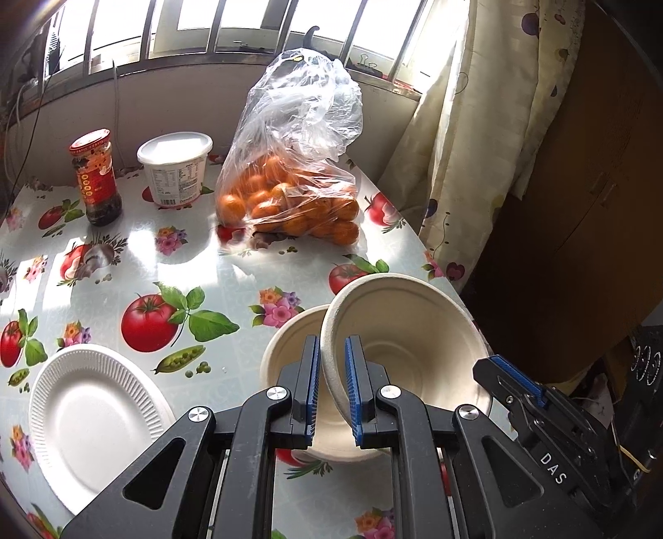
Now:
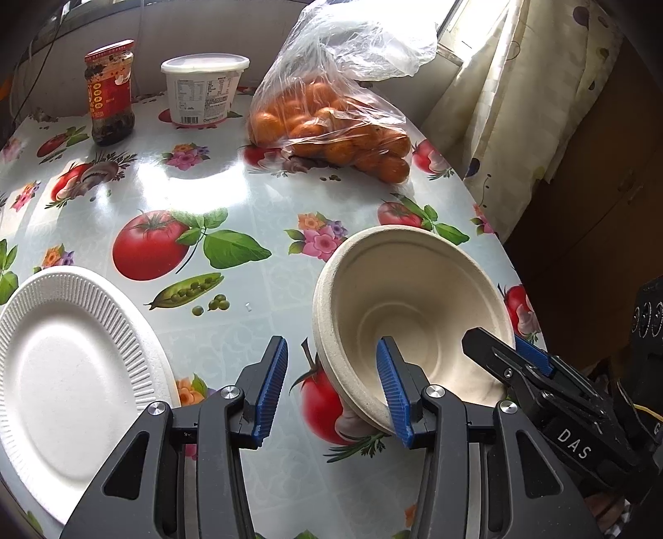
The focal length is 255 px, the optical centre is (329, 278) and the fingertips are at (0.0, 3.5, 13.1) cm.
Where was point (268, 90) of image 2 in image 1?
[228, 175]
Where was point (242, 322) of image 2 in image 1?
[220, 381]
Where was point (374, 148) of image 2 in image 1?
[324, 217]
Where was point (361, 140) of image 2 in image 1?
[311, 213]
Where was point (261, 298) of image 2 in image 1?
[233, 363]
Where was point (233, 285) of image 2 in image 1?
[212, 353]
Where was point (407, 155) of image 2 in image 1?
[356, 217]
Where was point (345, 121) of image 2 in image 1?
[295, 198]
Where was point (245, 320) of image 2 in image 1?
[222, 379]
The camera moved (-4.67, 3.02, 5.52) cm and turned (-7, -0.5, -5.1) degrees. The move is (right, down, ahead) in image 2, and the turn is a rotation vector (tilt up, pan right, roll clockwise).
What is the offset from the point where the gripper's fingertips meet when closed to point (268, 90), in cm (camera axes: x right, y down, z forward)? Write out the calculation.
Match in image 1: (228, 175)
Lens distortion: too large to triangulate
Depth by eye ≈ 21.5 cm
Right of the camera ≈ -6.6 cm
Down from the camera ≈ -20.4 cm
From the fingertips = (right, down, depth) - fingertips = (-6.6, -20.4, 21.5) - (0.0, 3.5, 13.1) = (-6.6, -23.9, 8.4) cm
Between the fingers? no
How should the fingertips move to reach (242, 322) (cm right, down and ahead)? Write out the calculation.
Match in image 1: (220, 381)
Lens distortion: too large to triangulate
Depth by eye ≈ 15.8 cm
Right of the camera ≈ -5.7 cm
Down from the camera ≈ 2.8 cm
From the fingertips = (right, down, depth) - fingertips = (-5.7, 2.8, 15.8) - (0.0, 3.5, 13.1) = (-5.7, -0.7, 2.7) cm
Between the fingers? no
